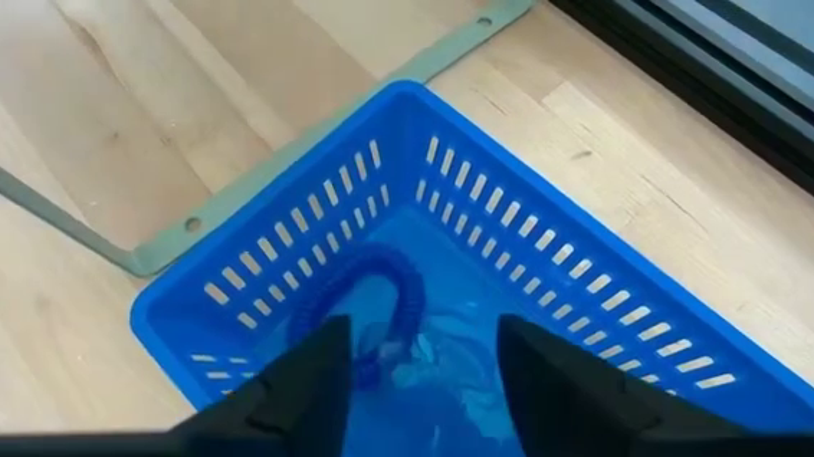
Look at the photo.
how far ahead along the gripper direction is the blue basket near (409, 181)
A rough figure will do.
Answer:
Approximately 9 centimetres.
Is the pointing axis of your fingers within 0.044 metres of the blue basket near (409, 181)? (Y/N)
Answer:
Y.
